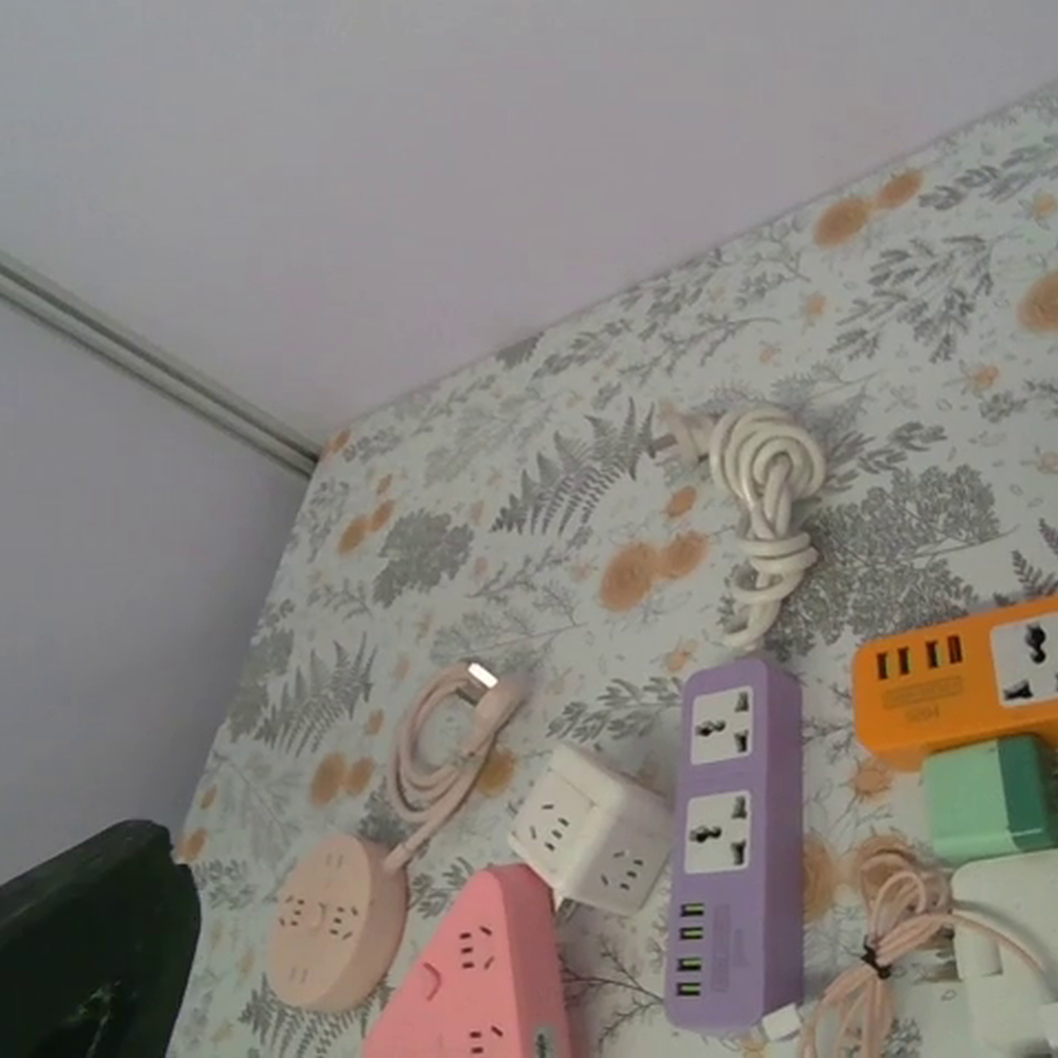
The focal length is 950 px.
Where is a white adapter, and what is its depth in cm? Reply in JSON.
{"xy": [594, 825], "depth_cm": 42.9}
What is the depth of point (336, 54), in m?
0.58
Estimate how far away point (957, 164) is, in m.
0.56
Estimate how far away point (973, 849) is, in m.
0.35
